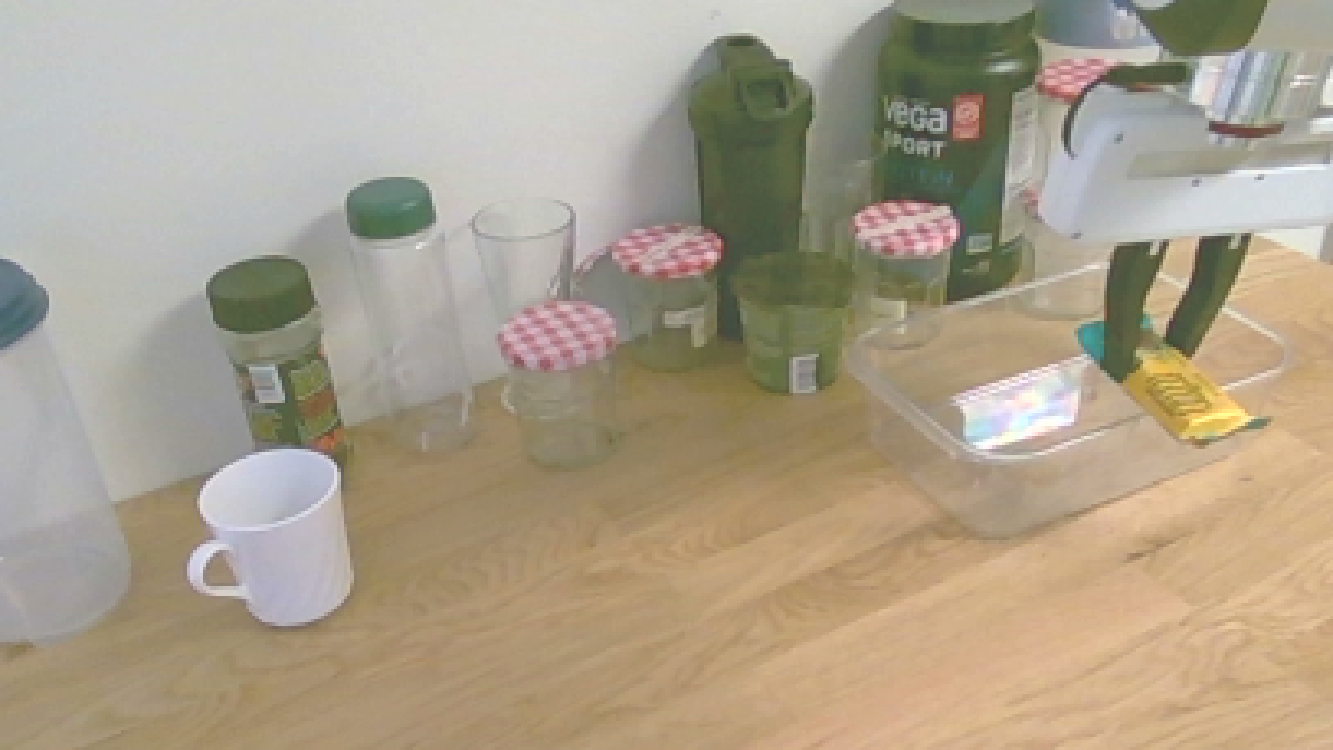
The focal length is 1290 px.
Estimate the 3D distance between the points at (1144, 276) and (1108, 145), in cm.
10.0
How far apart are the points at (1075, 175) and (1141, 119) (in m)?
0.042
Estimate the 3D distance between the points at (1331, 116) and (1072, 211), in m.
0.150
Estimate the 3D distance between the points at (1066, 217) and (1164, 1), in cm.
15.7
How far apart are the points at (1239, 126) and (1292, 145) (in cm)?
5.5
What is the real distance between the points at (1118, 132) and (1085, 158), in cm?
2.0
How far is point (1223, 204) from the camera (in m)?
0.723
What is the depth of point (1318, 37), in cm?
56.2
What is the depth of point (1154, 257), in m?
0.739
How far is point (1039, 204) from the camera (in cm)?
71.8
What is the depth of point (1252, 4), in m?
0.533
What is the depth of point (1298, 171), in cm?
72.6
